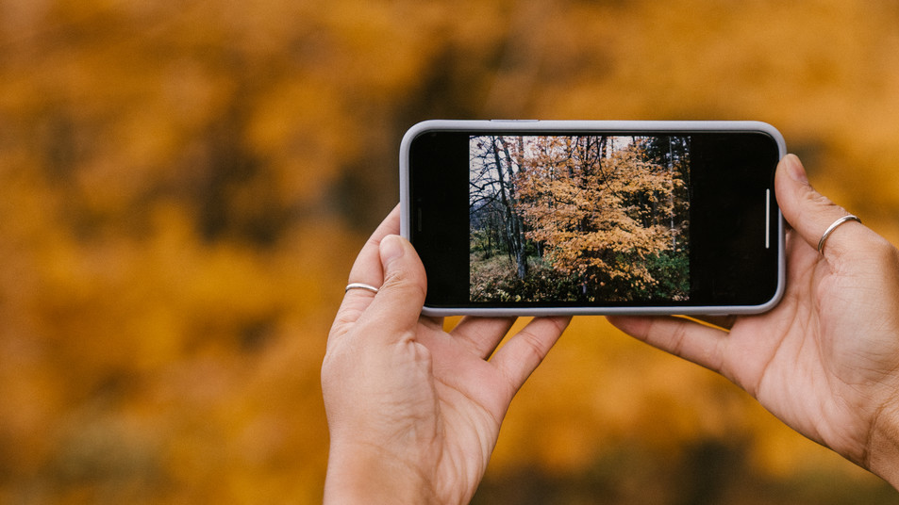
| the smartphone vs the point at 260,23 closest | The smartphone |
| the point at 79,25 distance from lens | 34 centimetres |
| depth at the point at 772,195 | 27 centimetres |
